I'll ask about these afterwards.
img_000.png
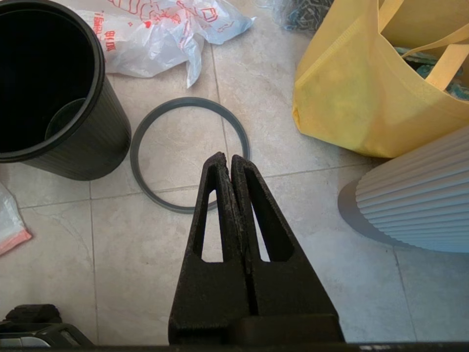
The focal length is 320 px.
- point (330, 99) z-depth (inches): 23.5
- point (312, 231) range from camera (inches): 26.2
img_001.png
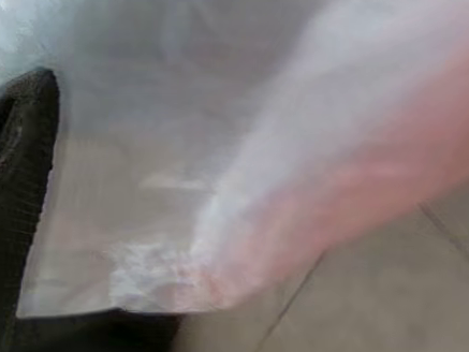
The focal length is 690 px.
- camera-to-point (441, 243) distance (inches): 14.2
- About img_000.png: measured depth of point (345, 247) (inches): 26.1
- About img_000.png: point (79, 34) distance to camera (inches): 18.4
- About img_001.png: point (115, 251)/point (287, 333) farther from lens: point (287, 333)
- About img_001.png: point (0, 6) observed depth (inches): 5.0
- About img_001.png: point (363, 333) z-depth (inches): 15.8
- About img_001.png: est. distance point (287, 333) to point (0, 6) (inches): 14.1
